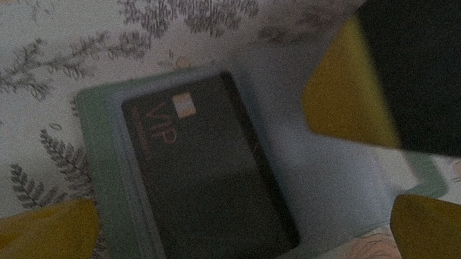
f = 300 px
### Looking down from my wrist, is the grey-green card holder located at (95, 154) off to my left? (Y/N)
Y

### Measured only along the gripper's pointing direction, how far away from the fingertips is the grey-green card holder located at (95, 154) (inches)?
1.5 inches

